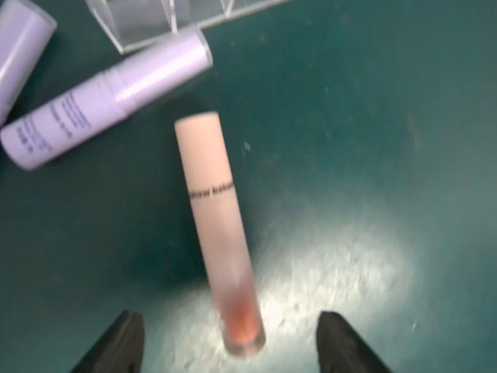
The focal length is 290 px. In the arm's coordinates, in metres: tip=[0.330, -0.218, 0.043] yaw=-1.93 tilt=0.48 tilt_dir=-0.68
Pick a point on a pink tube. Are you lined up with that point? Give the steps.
Pink tube: at (210, 201)
Going straight down, the gripper lands at: (224, 307)
Error right in the image ≈ -0.005 m
Error up in the image ≈ 0.039 m
Image right, in the arm's axes = (cos(yaw), sin(yaw)) = (cos(-1.93), sin(-1.93)) = (-0.352, -0.936)
Image up, in the arm's axes = (-sin(yaw), cos(yaw)) = (0.936, -0.352)
Move = error right × image right + error up × image up = -0.005 × (-0.352, -0.936) + 0.039 × (0.936, -0.352) = (0.038, -0.009) m
New position = tip + move = (0.330, -0.218) + (0.038, -0.009) = (0.368, -0.227) m
Length of the move = √(0.038² + (-0.009)²) = 0.039 m
Lined up (within 0.02 m)? 0.039 ≥ 0.02, so no
